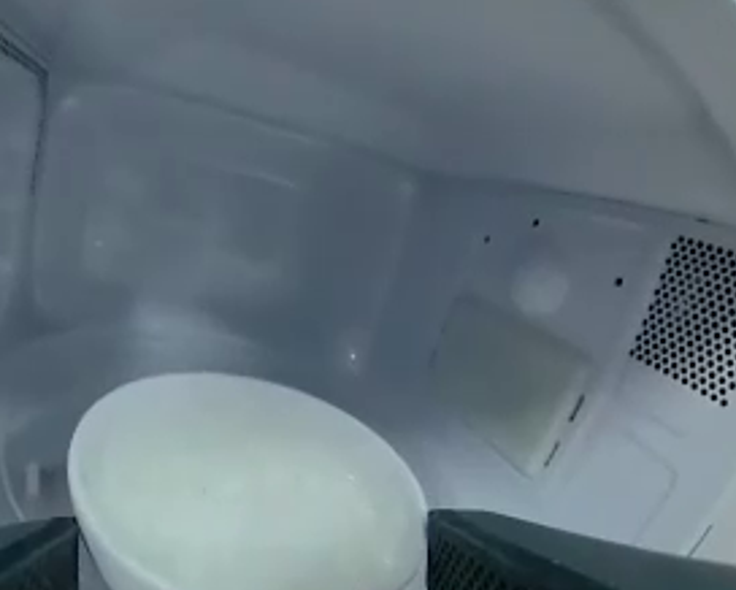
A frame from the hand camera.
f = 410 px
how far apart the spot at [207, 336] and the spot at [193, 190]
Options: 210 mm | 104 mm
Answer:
104 mm
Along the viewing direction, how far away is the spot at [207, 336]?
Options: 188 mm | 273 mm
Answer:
273 mm
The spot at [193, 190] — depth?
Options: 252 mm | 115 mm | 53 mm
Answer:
252 mm
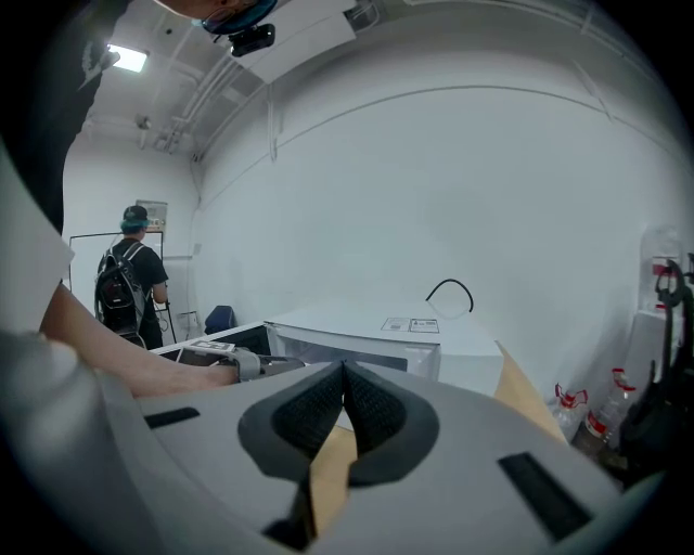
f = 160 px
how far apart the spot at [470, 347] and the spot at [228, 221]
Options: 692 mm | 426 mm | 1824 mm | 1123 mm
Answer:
1824 mm
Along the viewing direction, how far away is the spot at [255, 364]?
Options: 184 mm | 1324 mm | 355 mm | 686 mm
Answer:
184 mm
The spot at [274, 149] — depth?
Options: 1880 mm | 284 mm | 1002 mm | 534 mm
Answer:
1002 mm
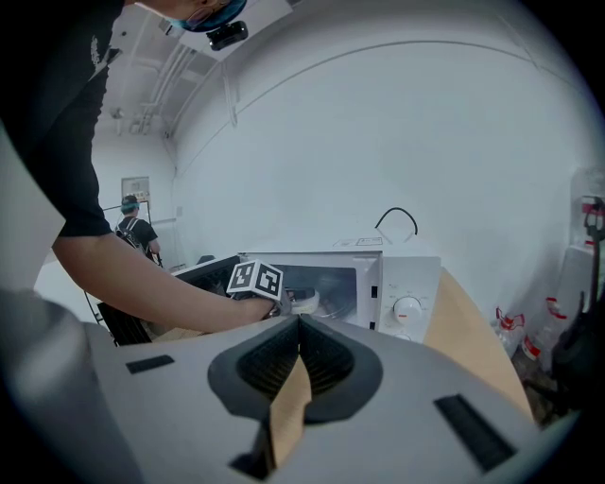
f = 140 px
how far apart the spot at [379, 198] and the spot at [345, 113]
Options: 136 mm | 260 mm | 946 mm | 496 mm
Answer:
496 mm
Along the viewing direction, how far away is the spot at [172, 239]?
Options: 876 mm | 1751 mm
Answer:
1751 mm
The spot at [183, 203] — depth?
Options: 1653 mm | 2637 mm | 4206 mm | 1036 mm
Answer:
1653 mm
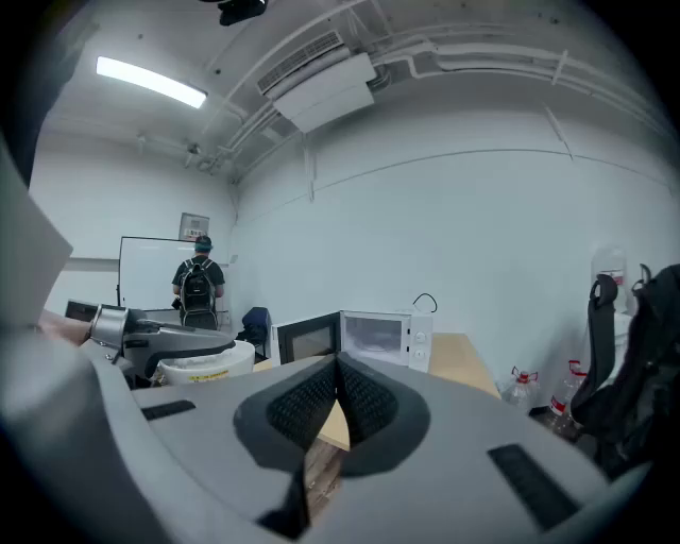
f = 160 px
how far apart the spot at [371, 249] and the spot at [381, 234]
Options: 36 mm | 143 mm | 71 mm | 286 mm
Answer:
143 mm
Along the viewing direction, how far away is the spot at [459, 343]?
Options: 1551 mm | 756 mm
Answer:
756 mm
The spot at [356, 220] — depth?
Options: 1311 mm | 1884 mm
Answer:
1311 mm
